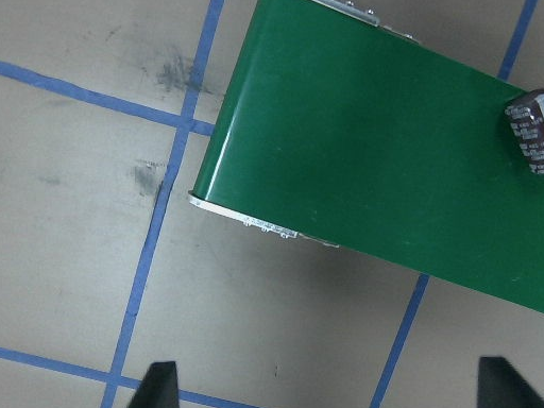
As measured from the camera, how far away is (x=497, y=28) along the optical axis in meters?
0.40

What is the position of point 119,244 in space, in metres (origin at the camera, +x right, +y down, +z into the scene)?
(-0.129, 0.035, 0.422)

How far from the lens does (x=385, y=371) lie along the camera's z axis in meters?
0.46

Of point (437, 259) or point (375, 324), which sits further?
point (375, 324)

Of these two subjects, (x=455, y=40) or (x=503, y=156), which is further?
(x=455, y=40)

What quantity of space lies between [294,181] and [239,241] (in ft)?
0.34

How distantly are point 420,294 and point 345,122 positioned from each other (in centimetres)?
19.6

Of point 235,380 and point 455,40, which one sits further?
point 235,380

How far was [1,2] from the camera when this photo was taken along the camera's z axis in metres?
0.37

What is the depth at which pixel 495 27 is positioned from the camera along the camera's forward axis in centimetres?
39.7

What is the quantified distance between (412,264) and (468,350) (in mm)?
160

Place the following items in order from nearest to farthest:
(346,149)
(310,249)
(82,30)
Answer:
(346,149)
(82,30)
(310,249)

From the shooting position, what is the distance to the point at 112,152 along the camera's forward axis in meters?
0.40

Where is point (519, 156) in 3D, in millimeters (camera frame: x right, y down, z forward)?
(180, -34, 352)

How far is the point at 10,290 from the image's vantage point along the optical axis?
0.42 meters

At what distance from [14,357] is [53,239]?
115 mm

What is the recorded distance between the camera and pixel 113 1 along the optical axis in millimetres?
377

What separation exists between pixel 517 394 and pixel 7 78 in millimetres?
403

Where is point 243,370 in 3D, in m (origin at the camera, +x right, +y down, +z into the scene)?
(-0.026, 0.152, 0.454)

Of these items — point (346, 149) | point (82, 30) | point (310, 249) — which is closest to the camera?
point (346, 149)

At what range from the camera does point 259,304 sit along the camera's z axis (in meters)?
0.44

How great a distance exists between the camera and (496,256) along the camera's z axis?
367mm

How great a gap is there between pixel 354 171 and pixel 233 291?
16.4 cm
